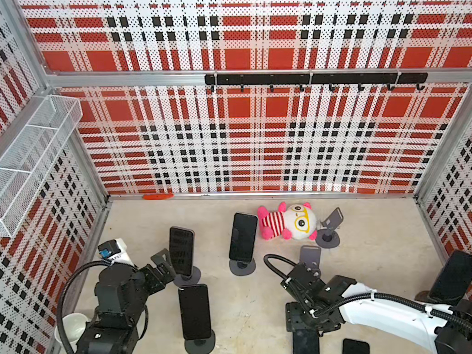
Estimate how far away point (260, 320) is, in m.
0.945
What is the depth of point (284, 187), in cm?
127.9
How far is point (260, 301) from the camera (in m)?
0.959
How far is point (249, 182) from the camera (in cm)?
126.5
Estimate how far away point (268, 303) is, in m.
0.970
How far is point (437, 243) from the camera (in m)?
1.162
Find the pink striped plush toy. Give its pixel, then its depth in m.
(298, 221), 1.058 m
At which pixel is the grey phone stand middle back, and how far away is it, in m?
(238, 267), 1.038 m
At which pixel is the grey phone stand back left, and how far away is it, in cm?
(194, 279), 101.3 cm
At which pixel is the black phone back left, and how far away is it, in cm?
(182, 240), 92.4 cm
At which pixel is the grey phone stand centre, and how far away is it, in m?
(310, 254), 0.961 m
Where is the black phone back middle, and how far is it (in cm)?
(244, 229), 94.6 cm
